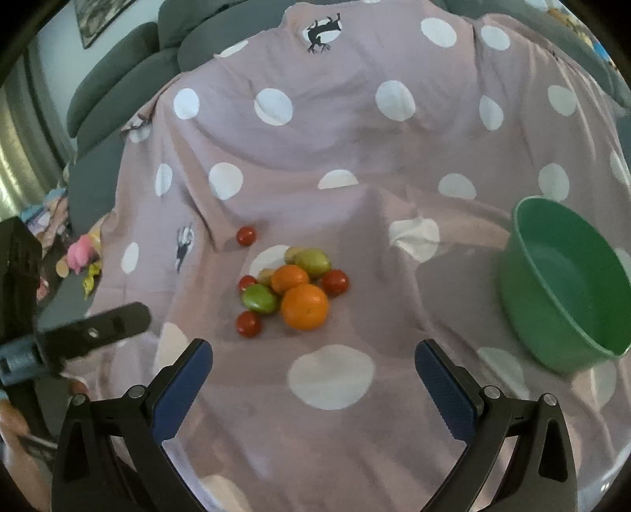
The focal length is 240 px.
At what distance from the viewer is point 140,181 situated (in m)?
0.423

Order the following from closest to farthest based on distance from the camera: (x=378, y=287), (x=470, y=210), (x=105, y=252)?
(x=378, y=287) → (x=470, y=210) → (x=105, y=252)

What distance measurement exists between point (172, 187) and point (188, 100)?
18.1cm

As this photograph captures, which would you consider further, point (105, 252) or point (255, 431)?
point (105, 252)

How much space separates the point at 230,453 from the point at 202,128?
49.1 centimetres

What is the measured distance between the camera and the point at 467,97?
0.912 feet

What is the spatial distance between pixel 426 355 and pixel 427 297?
14.9cm

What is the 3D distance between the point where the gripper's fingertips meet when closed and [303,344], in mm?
99

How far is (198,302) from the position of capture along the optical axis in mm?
301

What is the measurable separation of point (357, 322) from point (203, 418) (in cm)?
17.4

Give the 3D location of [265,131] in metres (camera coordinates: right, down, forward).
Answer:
(-0.082, -0.234, 0.359)

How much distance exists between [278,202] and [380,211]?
0.531 ft

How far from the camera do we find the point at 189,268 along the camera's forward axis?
0.310 metres

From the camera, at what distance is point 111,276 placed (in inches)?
16.11

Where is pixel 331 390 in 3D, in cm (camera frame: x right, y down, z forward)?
(1.3, 9.1, 16.8)

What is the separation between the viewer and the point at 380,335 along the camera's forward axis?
207 millimetres

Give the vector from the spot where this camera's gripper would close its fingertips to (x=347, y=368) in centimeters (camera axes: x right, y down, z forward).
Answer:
(2.5, 4.1, 4.8)

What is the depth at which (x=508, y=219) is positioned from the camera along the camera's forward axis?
26.1cm

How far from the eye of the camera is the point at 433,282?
238 millimetres

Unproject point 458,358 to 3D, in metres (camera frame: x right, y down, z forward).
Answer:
(0.126, 0.078, 0.175)

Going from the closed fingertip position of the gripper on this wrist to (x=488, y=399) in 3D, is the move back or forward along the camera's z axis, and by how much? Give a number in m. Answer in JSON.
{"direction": "back", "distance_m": 0.073}

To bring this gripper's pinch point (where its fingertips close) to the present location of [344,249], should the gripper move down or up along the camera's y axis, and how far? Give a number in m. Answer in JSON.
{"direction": "up", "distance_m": 0.062}

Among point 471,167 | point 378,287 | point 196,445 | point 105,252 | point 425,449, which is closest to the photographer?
point 425,449

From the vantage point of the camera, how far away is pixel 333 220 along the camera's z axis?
0.348 m

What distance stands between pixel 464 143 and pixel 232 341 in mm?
475

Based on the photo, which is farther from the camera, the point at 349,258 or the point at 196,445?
the point at 349,258

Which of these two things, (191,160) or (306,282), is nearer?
(306,282)
